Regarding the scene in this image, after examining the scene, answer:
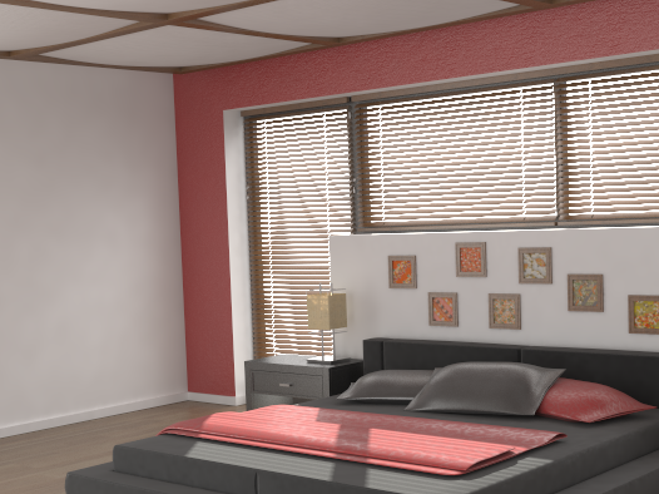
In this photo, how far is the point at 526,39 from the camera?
6338 millimetres

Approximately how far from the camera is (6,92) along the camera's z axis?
7.04 m

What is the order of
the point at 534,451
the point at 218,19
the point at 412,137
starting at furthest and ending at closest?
the point at 412,137 > the point at 218,19 > the point at 534,451

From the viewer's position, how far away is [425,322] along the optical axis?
6726 mm

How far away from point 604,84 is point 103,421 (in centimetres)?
383

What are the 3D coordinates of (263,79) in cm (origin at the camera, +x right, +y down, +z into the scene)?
(-45, -113, 759)

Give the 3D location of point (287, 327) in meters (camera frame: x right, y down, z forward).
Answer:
(-0.30, 0.57, 7.80)

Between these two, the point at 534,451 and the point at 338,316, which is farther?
the point at 338,316

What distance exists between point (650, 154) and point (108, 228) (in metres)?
3.61

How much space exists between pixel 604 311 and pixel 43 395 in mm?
3610

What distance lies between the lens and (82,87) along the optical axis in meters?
7.51

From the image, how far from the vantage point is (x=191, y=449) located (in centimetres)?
492

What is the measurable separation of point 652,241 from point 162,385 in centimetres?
375

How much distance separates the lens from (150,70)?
7.54m

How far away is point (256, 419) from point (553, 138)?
243 cm

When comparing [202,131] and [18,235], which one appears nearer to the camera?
[18,235]

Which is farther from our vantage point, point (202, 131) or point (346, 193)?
point (202, 131)

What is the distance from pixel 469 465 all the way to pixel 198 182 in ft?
13.9

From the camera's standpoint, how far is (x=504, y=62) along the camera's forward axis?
643 centimetres

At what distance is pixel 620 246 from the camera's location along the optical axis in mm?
5933

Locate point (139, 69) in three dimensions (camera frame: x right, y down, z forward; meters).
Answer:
(-1.28, -1.19, 7.45)

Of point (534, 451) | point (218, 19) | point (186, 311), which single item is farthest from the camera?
point (186, 311)

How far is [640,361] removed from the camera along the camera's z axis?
5.69 m
